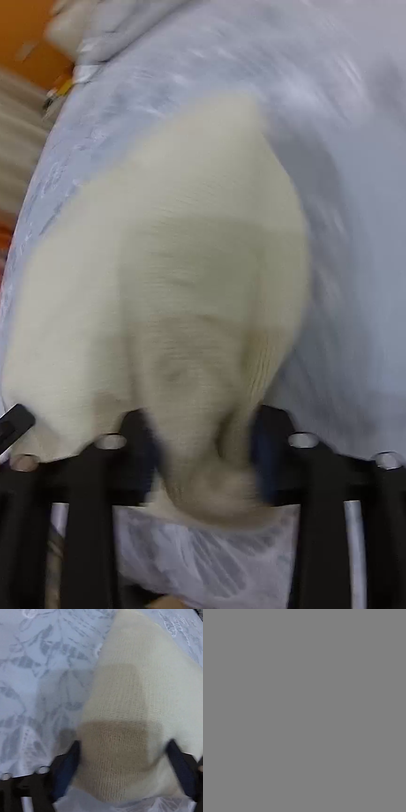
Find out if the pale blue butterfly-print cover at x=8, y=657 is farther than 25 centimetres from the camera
No.
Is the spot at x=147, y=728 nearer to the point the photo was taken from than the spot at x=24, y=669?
Yes.
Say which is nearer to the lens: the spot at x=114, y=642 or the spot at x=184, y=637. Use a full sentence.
Between the spot at x=184, y=637 and the spot at x=114, y=642, the nearer to the camera turns out to be the spot at x=114, y=642.
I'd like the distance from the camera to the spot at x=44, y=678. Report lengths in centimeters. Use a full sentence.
The range from the camera to the spot at x=44, y=678 is 14.1 centimetres.
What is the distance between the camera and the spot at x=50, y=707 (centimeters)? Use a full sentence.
The scene depth at the spot at x=50, y=707 is 13.8 centimetres.
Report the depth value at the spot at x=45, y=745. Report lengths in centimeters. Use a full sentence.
The camera's distance to the spot at x=45, y=745 comes out to 12.7 centimetres.
